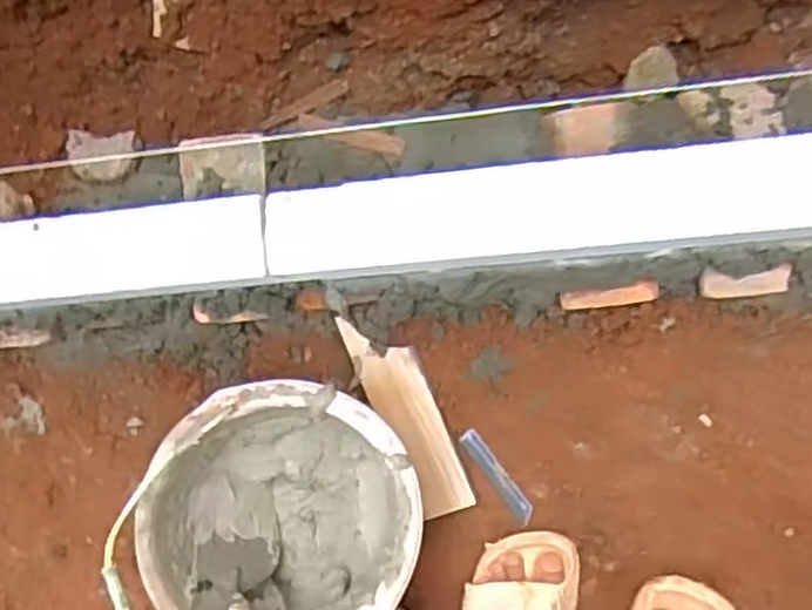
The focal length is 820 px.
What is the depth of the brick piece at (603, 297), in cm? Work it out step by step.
Edges: (560, 304), (659, 289)
Physical span ≈ 11.2 cm
Apparent span = √((659 − 560)² + (304 − 289)²) = 100 px
Distance = focal length × physical span ÷ apparent span = 820 × 11.2 ÷ 100 = 91.8 cm
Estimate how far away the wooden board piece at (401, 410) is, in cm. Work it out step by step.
Edges: (339, 315), (426, 520)
Physical span ≈ 26.6 cm
Apparent span = √((426 − 339)² + (520 − 315)²) = 223 px
Distance = focal length × physical span ÷ apparent span = 820 × 26.6 ÷ 223 = 97.8 cm
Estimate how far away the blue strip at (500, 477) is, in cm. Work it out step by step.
Edges: (464, 431), (530, 520)
Physical span ≈ 13.1 cm
Apparent span = √((530 − 464)² + (520 − 431)²) = 111 px
Distance = focal length × physical span ÷ apparent span = 820 × 13.1 ÷ 111 = 96.8 cm
